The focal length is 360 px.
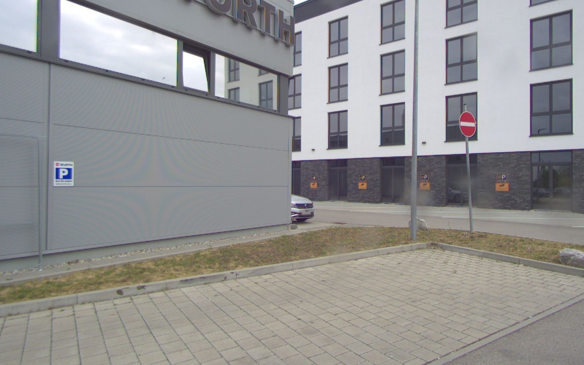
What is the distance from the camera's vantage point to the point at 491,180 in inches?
745

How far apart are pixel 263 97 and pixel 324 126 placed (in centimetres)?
691

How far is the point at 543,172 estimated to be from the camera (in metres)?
17.7

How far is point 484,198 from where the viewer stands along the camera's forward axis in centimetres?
1915

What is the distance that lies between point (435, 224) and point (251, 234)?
6.04 meters

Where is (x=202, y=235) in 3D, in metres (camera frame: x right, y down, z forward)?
(-2.09, 1.20, 8.46)

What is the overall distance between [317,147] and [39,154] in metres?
21.2

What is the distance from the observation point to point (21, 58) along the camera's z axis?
5.65 metres

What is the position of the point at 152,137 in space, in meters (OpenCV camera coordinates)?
(-2.84, -0.87, 7.32)

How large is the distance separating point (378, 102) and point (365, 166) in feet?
13.2

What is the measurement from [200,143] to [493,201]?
16.7 meters

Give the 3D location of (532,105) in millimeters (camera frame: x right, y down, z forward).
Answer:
(12203, -3764, 17984)

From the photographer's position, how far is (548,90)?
17.6 m

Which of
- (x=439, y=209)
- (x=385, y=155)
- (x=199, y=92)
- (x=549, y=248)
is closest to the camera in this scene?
(x=549, y=248)

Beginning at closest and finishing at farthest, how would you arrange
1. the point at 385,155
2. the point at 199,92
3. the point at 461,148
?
1. the point at 199,92
2. the point at 461,148
3. the point at 385,155

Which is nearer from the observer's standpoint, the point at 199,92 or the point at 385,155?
the point at 199,92

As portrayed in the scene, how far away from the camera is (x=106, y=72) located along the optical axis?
658cm

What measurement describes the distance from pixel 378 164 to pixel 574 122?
10.2 m

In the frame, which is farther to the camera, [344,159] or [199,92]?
[344,159]

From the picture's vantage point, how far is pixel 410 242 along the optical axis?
7.51m

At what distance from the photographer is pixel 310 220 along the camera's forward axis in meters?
12.9

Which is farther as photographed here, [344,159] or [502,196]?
[344,159]

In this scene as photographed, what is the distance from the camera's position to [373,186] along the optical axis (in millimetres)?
23276
